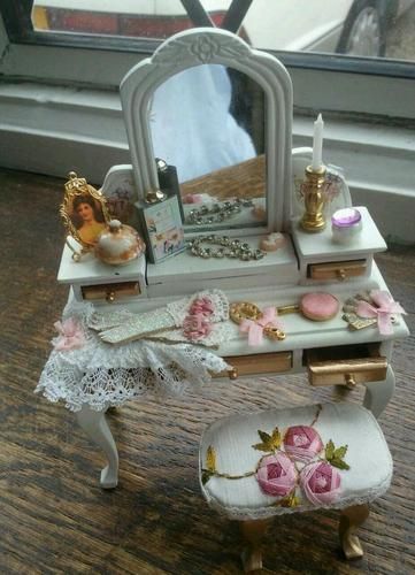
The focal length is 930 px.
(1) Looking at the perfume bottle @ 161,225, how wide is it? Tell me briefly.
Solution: Best guess: 1.2 cm.
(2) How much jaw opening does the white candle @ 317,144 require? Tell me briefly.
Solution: It's about 0.3 cm across.
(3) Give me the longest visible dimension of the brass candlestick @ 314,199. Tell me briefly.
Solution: I'd say 1.9 cm.
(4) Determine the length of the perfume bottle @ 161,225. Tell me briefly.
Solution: Looks like 2.1 cm.
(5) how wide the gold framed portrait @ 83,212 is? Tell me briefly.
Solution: The gold framed portrait @ 83,212: about 1.3 cm.
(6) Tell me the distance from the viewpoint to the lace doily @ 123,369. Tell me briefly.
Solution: Approximately 27.3 cm.
